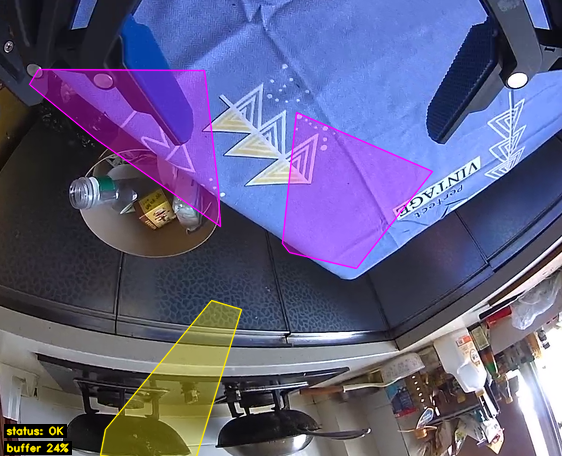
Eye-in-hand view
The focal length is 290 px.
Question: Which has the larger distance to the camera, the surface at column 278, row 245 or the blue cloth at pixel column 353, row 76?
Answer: the surface at column 278, row 245

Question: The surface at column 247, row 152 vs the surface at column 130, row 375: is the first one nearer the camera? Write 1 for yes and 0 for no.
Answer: 1

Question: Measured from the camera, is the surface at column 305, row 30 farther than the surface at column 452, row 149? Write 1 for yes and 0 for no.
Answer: 0

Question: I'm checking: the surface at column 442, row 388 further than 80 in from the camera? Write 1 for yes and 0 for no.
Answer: 0

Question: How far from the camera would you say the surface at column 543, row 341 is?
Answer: 29 in

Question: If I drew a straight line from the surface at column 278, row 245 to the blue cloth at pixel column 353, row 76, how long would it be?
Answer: 23 in

